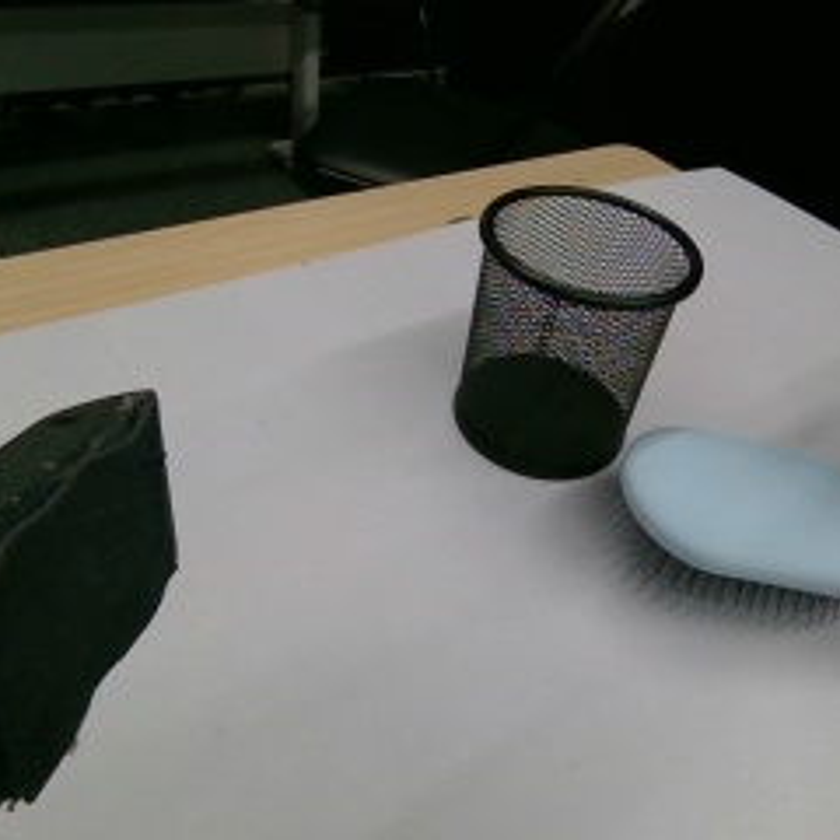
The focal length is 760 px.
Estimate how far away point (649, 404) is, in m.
0.39
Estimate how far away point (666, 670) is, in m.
0.28
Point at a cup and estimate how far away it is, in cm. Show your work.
Pixel: (593, 267)
Opposite edges: (490, 461), (613, 198)
Span in pixels = √((613 − 490)² + (461 − 198)²) = 290 px
Physical span ≈ 12.8 cm
Depth = focal length × physical span / span in pixels = 760 × 12.8 / 290 = 33.5 cm
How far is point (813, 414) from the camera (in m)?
0.41
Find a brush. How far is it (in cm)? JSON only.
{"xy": [757, 540], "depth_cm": 27.2}
